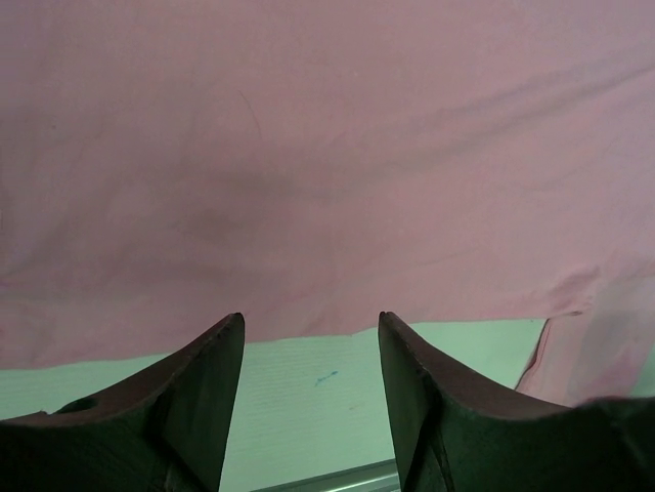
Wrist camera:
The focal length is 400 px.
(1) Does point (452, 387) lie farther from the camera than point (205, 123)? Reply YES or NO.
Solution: NO.
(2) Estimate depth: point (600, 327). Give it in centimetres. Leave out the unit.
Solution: 37.2
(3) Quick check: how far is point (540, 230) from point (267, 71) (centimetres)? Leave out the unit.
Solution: 22.6
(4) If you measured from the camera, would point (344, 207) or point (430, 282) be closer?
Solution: point (344, 207)
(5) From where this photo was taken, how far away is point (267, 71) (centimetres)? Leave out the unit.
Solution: 18.4
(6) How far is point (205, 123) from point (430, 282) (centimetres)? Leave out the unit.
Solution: 16.9
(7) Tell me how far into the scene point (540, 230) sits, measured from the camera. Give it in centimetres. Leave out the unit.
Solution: 29.5
